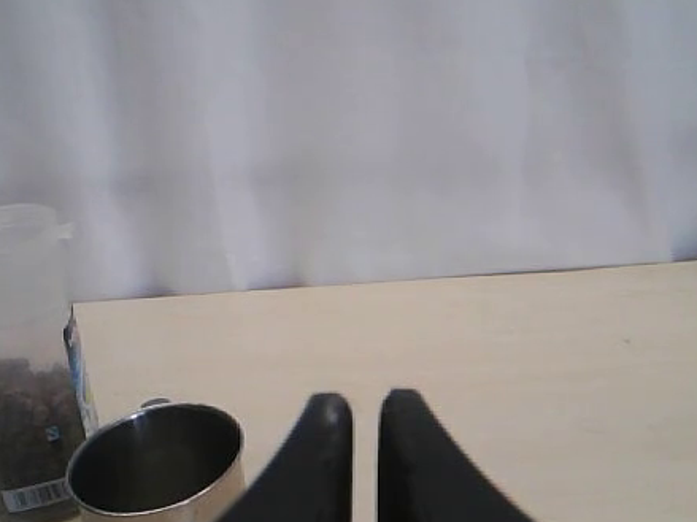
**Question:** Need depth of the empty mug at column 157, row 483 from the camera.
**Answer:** The depth is 16.6 inches.

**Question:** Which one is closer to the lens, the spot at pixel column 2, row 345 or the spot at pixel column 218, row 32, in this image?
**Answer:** I'd say the spot at pixel column 2, row 345.

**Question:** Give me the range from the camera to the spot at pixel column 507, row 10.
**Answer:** 24.3 inches or so.

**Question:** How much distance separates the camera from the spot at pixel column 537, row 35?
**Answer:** Looks like 24.7 inches.

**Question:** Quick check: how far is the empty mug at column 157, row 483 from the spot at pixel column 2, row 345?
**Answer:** About 4.3 inches.

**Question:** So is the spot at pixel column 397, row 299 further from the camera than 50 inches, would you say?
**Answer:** no

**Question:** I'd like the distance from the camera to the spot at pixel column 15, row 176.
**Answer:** Maybe 26.9 inches.

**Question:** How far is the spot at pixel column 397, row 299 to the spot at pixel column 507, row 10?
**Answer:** Just about 10.2 inches.

